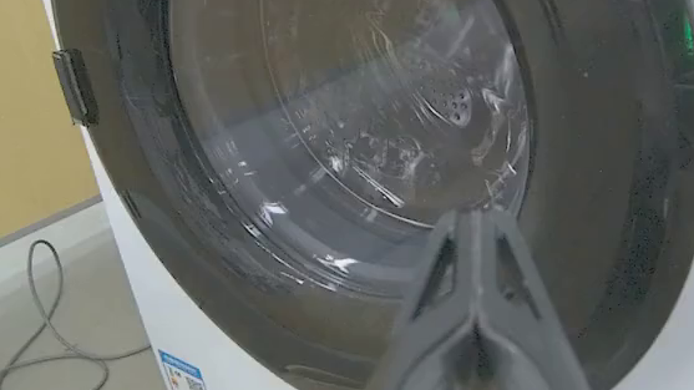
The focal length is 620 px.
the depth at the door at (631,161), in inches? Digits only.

10.8

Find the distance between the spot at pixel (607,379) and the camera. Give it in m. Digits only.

0.335

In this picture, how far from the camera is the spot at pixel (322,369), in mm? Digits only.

514

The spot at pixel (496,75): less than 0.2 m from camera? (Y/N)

N.

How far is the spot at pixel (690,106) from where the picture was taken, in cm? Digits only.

24.3

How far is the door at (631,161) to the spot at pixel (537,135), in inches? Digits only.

2.3

